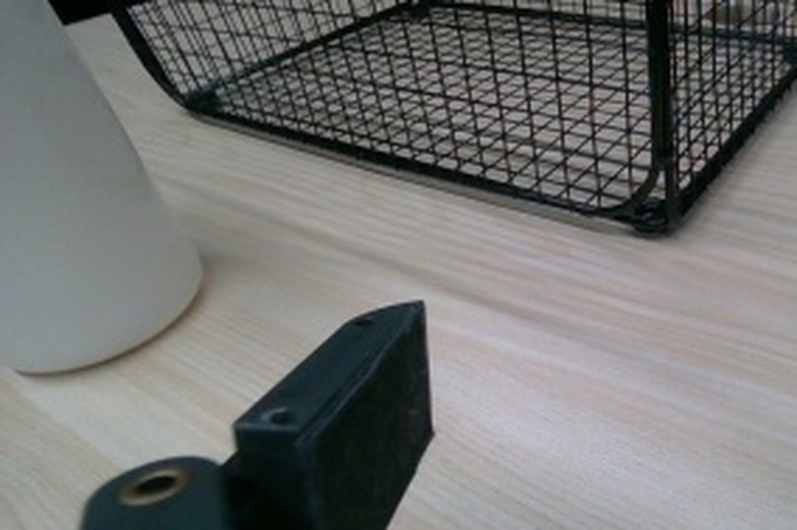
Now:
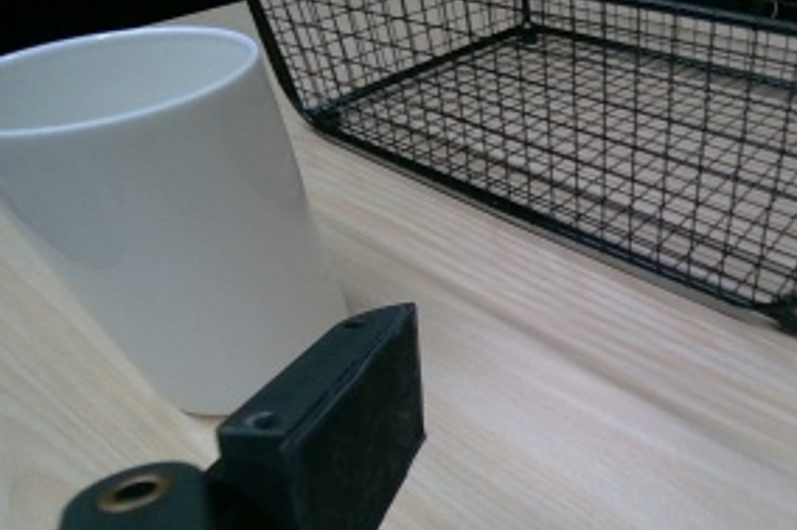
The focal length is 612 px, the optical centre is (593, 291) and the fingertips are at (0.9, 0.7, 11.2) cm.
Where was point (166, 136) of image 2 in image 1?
out of view
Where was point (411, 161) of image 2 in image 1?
[283, 128]
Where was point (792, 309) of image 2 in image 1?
[642, 214]
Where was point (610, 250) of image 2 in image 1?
[470, 182]
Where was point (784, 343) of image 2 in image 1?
[636, 245]
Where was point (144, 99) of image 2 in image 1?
out of view
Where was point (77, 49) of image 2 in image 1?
out of view
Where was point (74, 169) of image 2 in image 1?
out of view
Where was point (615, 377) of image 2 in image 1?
[467, 292]
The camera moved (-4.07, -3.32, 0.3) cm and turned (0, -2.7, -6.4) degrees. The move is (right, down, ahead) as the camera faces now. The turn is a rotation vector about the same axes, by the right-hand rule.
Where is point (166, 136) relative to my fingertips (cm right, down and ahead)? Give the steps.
Same point in image 1: out of view, so can't triangulate
Estimated depth ≈ 13.9 cm
Right of the camera = (x − centre x) × depth ÷ focal length = (166 − 593) × 13.9 ÷ 612 = -9.7 cm
Down from the camera = (y − centre y) × depth ÷ focal length = (136 − 291) × 13.9 ÷ 612 = -3.5 cm
Offset = (right, down, depth) − fingertips = (-9.7, -3.5, 13.9) − (0.9, 0.7, 11.2) = (-10.6, -4.2, 2.7) cm
Between the fingers? no
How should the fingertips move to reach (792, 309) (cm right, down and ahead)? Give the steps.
Same point in image 1: (642, 214)
Lens distortion: small
Corrected for the turn = (642, 214) rotated by (0, 2.7, 6.4) degrees = (679, 221)
Parallax in x = 679 − 792 = -113 px
Pixels from centre = 679 − 593 = 86 px
Depth = (focal length × move right − pixels from centre × move ahead) ÷ parallax = (612 × (-4.07) − 86 × 0.3) ÷ (-113) = (-2490.84 − 25.8) ÷ (-113) = -2516.64 ÷ (-113) = 22.3 cm
Right of the camera = (x − centre x) × depth ÷ focal length = (792 − 593) × 22.3 ÷ 612 = 7.3 cm
Down from the camera = (y − centre y) × depth ÷ focal length = (309 − 291) × 22.3 ÷ 612 = 0.7 cm
Offset = (right, down, depth) − fingertips = (7.3, 0.7, 22.3) − (0.9, 0.7, 11.2) = (6.4, 0.0, 11.1) cm
Between the fingers? no
